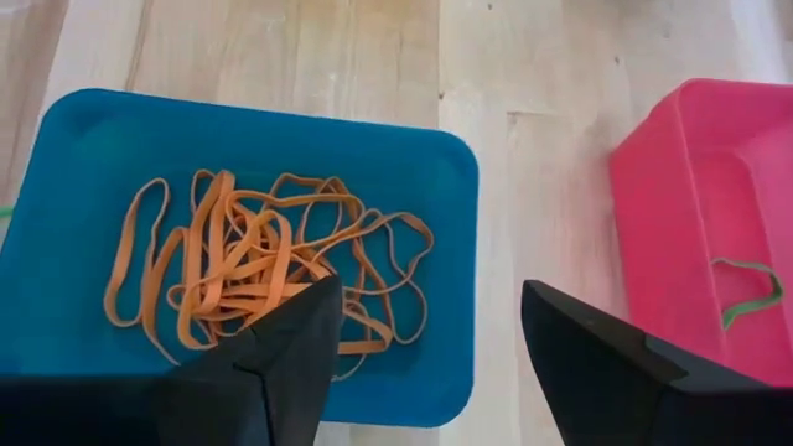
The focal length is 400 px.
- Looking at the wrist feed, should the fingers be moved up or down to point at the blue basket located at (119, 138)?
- Up
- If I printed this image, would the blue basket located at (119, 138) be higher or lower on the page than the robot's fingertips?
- Higher
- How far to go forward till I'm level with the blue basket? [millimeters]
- ~97 mm
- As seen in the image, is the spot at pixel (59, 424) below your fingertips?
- Yes
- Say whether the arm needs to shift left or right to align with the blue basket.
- Left
